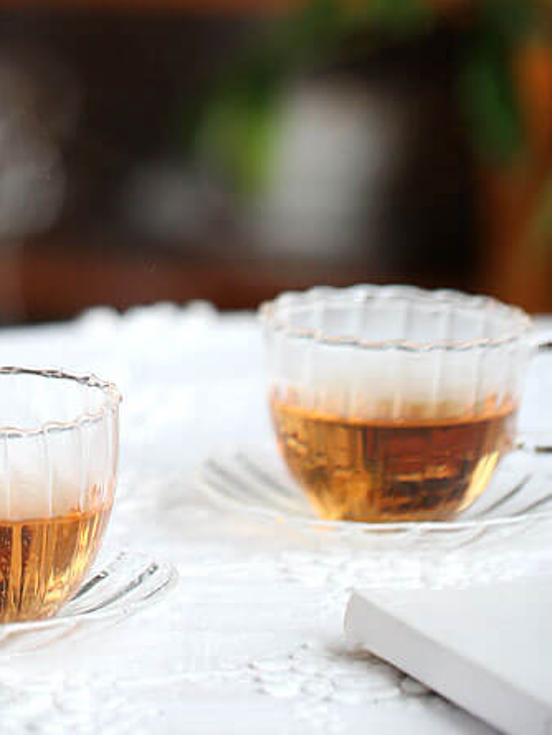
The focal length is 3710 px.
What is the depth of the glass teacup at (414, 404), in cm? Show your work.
Edges: (262, 354), (532, 354)
Actual size ≈ 6.8 cm
Size in pixels = 532 - 262 = 270 px
Depth = focal length · actual size / size in pixels = 3710 · 6.8 / 270 = 93.4 cm
